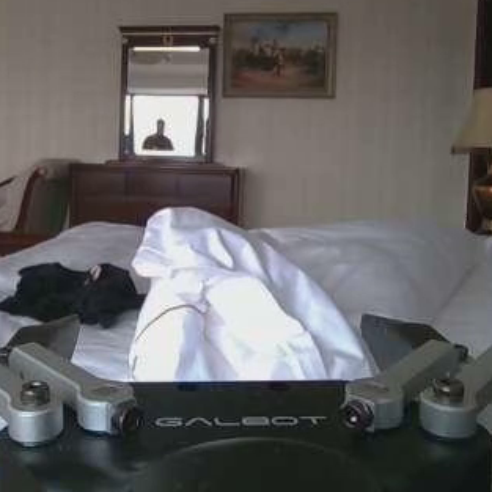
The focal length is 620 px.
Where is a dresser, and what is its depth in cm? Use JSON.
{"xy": [113, 192], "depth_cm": 419.6}
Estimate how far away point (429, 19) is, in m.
4.280
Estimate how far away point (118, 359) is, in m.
1.024
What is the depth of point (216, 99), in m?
4.534
